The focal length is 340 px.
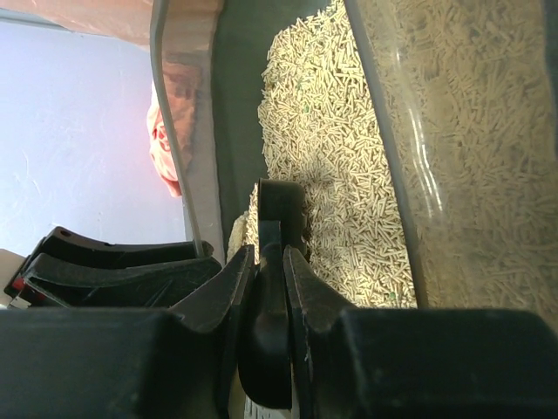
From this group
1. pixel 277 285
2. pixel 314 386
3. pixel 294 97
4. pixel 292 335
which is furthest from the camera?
pixel 294 97

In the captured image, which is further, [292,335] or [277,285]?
[277,285]

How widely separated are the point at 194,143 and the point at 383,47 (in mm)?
159

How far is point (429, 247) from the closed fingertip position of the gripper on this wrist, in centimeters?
7.4

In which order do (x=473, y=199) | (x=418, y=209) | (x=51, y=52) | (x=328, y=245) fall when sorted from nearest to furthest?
(x=473, y=199) → (x=418, y=209) → (x=328, y=245) → (x=51, y=52)

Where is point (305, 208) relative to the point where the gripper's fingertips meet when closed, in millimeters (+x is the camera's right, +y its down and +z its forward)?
(25, -22, 101)

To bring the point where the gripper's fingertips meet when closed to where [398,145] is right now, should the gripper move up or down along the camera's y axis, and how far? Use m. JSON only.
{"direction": "up", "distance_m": 0.052}

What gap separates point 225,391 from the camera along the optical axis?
0.215ft

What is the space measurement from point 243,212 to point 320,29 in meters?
0.15

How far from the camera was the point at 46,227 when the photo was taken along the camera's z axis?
2.288 feet

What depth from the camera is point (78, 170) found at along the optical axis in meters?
0.73

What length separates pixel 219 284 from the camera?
10.0 cm

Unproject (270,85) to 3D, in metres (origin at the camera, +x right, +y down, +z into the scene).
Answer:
(-0.003, -0.109, 0.289)

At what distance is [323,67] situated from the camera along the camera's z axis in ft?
0.74

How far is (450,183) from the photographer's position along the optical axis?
0.15 metres

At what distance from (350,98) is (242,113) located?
0.12 metres

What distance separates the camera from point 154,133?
64.8 cm

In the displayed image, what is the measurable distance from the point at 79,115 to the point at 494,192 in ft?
2.72

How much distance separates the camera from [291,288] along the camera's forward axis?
0.316 ft

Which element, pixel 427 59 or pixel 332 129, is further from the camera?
pixel 332 129

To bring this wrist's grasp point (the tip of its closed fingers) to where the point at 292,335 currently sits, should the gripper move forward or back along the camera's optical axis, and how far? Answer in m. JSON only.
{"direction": "back", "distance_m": 0.067}

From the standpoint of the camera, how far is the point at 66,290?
8.86 inches

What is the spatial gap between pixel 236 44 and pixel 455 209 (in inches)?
8.64

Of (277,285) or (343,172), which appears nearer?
(277,285)

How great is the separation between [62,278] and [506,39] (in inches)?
10.54

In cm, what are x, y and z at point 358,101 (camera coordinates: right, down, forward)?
(4.8, -6.4, 19.6)

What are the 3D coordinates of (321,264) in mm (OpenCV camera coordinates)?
(33, 36, 241)
